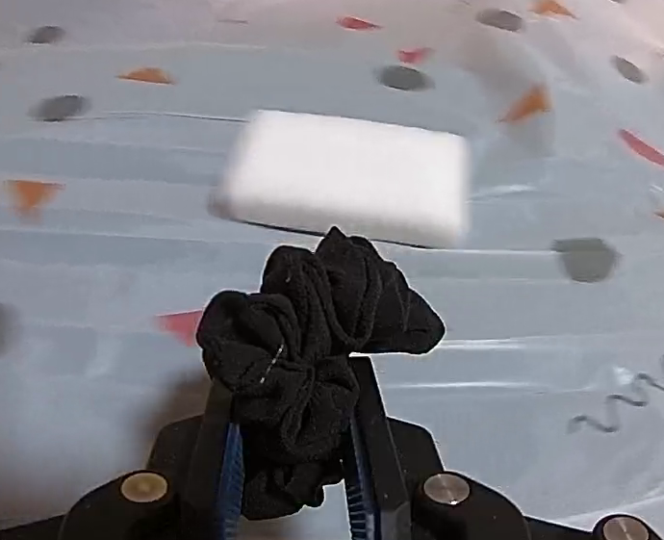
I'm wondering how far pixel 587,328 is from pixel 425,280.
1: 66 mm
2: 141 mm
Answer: 1: 66 mm
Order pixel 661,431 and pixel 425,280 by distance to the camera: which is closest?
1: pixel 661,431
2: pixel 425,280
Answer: 1: pixel 661,431
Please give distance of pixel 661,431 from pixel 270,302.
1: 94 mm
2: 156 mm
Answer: 2: 156 mm
